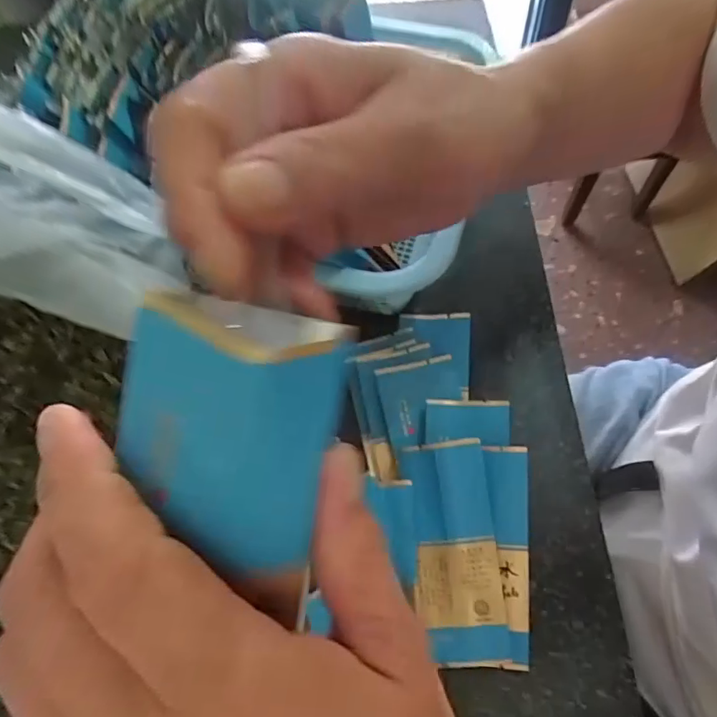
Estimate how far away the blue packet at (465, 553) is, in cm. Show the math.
Edge pixels: (460, 440), (479, 666)
Real size ≈ 13.8 cm
Size in pixels = √((479 − 460)² + (666 − 440)²) = 227 px
Focal length ≈ 480 px
Depth = focal length × real size / size in pixels = 480 × 13.8 / 227 = 29.2 cm
